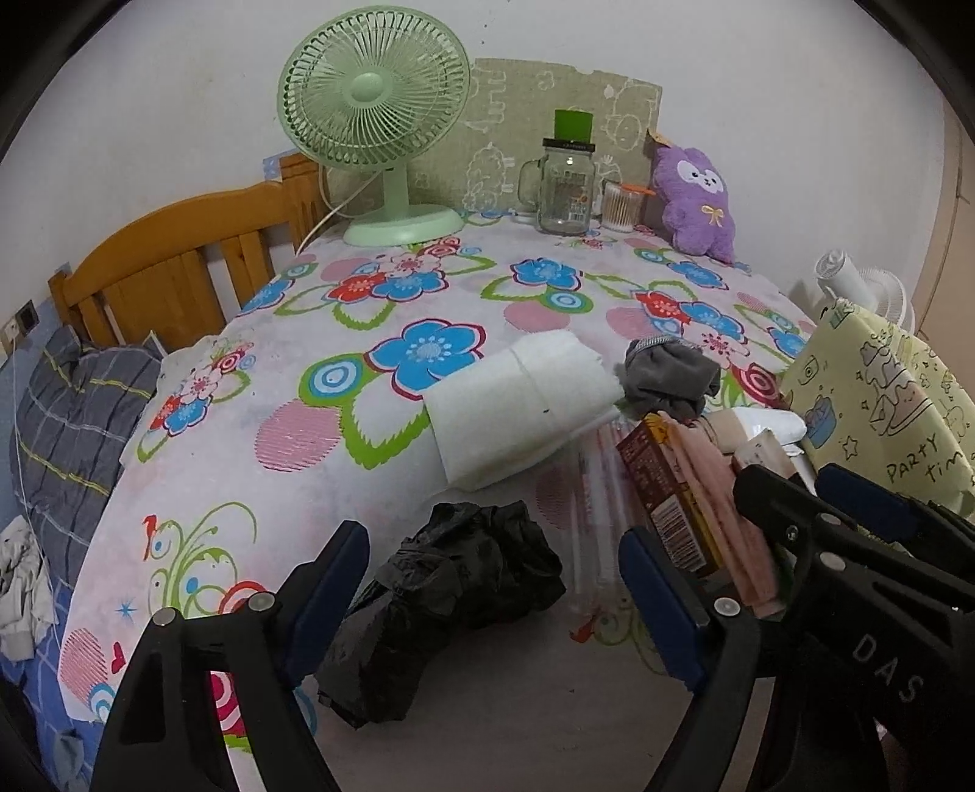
Which way, left or right in the camera view, would the green fan need to slide to close the horizontal gap with the grey rag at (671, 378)?
Answer: Right.
Which piece, right or left, would the green fan land in if the picture were sliced top to bottom at a point between the grey rag and the green fan?
Answer: Left.
If a radar at the camera scanned the scene, which of the green fan or the grey rag would give the shorter echo delay?
Answer: The grey rag.
Under the rule 'ignore the grey rag unless it is the farther of it and the green fan from the lens', is the grey rag ignored?
Answer: Yes.
